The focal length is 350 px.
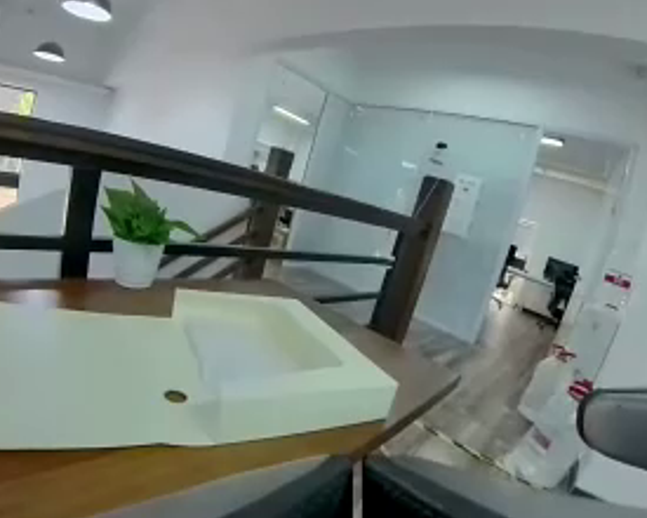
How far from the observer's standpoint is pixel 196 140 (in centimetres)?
363.5

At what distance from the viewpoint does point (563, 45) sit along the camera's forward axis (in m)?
1.55

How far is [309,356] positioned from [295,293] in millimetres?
438

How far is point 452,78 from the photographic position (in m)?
3.61

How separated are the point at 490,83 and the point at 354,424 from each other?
156.54 inches

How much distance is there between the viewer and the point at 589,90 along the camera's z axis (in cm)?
271.9

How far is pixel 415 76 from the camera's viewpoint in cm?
392.8

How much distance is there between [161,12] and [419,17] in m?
4.04

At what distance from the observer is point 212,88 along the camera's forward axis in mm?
3498

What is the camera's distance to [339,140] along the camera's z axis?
4.71 m

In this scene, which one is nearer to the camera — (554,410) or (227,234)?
(554,410)

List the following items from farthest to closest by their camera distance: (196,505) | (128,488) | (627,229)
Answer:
(627,229) > (128,488) > (196,505)

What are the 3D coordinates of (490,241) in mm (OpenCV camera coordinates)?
(1730, -202, 3456)

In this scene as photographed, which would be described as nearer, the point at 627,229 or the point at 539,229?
the point at 627,229

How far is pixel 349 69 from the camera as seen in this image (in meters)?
4.24

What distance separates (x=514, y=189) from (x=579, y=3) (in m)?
2.22

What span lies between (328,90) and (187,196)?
2791mm

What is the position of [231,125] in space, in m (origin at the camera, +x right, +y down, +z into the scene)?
(-0.933, -1.348, 3.488)

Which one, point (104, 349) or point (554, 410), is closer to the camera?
point (104, 349)

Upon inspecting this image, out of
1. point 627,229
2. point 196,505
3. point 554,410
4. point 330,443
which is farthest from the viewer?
point 627,229

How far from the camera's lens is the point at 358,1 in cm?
222.8

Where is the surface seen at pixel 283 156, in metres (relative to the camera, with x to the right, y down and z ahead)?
(-0.317, -0.805, 2.755)

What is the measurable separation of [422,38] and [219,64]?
2.25 meters
